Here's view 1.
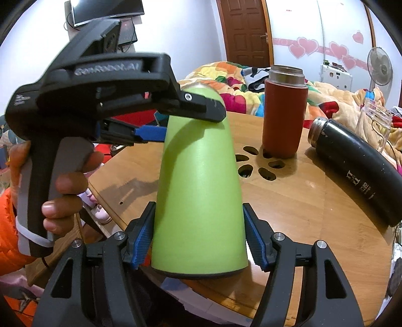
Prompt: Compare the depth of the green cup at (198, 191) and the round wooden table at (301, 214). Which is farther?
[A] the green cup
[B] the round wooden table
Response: [B] the round wooden table

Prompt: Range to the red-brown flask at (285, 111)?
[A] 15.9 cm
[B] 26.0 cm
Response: [A] 15.9 cm

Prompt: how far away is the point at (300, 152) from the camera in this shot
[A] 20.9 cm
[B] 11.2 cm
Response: [A] 20.9 cm

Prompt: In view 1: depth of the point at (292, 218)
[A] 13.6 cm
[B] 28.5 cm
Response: [A] 13.6 cm

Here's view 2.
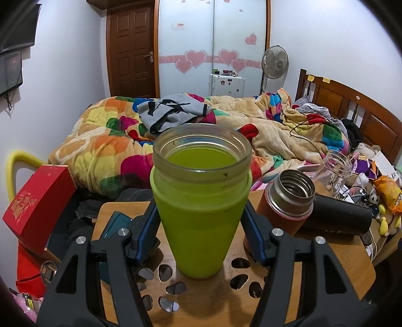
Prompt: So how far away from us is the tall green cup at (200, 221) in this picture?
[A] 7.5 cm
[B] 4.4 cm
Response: [A] 7.5 cm

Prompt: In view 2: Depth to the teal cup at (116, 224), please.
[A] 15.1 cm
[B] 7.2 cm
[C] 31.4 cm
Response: [A] 15.1 cm

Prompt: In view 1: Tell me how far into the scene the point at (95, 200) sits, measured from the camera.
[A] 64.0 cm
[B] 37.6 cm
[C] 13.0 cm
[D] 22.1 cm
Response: [B] 37.6 cm

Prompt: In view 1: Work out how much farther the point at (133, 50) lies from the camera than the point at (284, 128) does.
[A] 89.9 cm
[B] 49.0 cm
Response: [A] 89.9 cm

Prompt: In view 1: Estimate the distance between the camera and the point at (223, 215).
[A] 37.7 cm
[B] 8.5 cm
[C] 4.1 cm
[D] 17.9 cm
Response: [B] 8.5 cm

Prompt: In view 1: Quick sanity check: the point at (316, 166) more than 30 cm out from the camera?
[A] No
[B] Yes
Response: [A] No

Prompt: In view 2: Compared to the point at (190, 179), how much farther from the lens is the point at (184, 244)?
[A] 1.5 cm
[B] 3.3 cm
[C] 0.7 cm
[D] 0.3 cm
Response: [B] 3.3 cm

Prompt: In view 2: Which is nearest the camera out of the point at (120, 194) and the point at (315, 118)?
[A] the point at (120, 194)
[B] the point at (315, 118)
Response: [A] the point at (120, 194)

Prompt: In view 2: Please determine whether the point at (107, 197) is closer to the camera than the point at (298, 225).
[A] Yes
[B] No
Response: [B] No

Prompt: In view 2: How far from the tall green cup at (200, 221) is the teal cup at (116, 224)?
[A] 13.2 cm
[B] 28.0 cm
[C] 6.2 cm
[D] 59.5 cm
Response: [A] 13.2 cm

